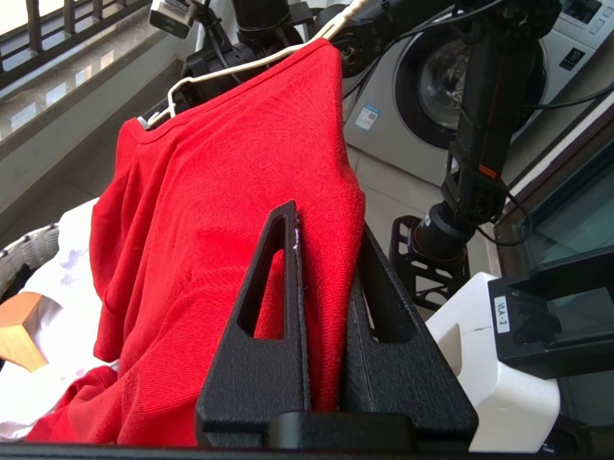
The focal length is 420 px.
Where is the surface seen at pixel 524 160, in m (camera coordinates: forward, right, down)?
(1.734, 0.869, -0.279)

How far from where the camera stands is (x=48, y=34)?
982mm

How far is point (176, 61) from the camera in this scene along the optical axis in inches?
64.94

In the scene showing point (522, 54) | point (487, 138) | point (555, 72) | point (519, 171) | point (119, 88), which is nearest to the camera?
point (522, 54)

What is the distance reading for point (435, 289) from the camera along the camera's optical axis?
29.70 inches

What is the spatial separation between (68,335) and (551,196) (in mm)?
1717

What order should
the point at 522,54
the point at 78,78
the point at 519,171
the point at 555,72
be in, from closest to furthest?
1. the point at 522,54
2. the point at 78,78
3. the point at 555,72
4. the point at 519,171

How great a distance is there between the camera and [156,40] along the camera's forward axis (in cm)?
137.6

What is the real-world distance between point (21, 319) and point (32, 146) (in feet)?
1.839

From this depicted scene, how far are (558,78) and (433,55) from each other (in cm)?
42.8

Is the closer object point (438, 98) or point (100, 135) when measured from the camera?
point (100, 135)

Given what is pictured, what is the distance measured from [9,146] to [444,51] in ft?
4.654

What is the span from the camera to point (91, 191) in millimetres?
1158

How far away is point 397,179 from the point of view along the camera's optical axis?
1772 mm

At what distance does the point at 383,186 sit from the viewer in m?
1.711

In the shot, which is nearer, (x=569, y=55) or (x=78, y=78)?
(x=78, y=78)

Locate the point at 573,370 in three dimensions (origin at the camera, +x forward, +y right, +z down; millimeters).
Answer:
(348, 214, 114)

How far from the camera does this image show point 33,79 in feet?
3.139

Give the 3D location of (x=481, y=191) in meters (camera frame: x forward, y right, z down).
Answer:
(0.632, 0.255, -0.056)

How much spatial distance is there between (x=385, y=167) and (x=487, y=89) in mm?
1294

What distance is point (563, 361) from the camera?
345 mm

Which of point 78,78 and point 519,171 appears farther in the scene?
point 519,171

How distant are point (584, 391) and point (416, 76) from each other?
1.168m
